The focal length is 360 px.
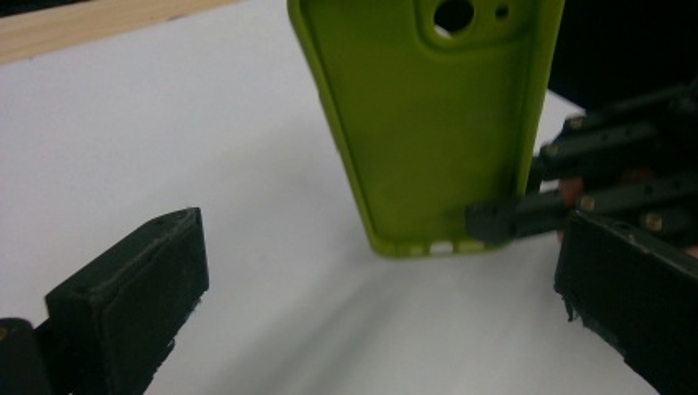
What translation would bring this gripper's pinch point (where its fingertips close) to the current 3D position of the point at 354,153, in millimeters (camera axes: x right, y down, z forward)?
(-7, -25, 31)

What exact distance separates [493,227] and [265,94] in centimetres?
22.8

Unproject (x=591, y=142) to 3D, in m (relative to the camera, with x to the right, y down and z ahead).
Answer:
(0.117, -0.027, 0.172)

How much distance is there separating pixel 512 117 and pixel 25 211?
0.831 ft

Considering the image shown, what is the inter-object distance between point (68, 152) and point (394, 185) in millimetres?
214

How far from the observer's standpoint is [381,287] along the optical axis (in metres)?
0.225

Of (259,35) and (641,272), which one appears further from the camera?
(259,35)

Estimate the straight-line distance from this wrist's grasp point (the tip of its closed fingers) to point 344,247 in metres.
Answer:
0.126

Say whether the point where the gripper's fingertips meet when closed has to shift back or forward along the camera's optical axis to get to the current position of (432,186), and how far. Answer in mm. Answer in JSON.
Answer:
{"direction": "forward", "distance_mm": 41}

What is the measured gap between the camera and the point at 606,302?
7.6cm

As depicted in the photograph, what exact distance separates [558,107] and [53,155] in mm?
479

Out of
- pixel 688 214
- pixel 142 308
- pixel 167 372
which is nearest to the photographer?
pixel 142 308

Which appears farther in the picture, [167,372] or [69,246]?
[69,246]

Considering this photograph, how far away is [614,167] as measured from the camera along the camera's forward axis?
0.573ft

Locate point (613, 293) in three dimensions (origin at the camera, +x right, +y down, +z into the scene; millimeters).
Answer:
(55, 20, 74)

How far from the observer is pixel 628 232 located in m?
0.073

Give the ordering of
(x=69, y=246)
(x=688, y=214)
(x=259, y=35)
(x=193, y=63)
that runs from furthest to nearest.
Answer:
1. (x=259, y=35)
2. (x=193, y=63)
3. (x=69, y=246)
4. (x=688, y=214)

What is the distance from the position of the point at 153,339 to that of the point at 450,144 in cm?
11.4

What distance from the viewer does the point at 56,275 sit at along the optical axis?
183 millimetres

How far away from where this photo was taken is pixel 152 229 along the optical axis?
7.5cm

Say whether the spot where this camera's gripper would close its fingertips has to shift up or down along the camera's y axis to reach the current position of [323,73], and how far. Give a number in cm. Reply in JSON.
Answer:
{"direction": "up", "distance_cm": 5.1}

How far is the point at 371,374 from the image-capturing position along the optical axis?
193mm

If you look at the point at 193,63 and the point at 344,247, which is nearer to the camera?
the point at 344,247

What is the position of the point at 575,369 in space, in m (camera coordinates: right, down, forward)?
(0.144, 0.109, 0.225)

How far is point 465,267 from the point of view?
0.251 m

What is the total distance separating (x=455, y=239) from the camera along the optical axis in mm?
177
